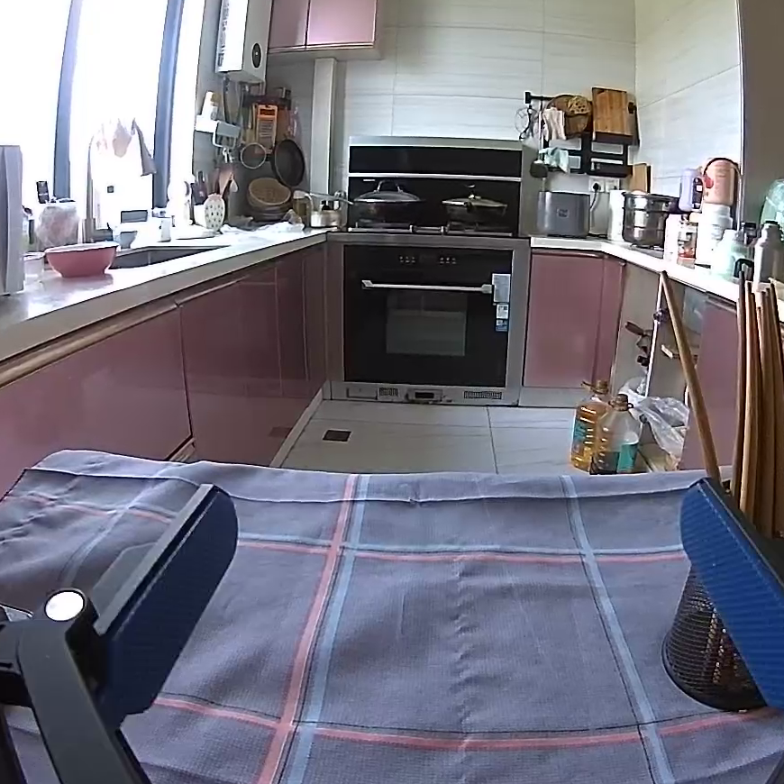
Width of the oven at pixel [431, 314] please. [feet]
2.9 feet.
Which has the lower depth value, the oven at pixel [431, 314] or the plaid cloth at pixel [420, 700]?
The plaid cloth.
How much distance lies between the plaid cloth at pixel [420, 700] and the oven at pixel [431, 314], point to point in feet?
7.5 feet.
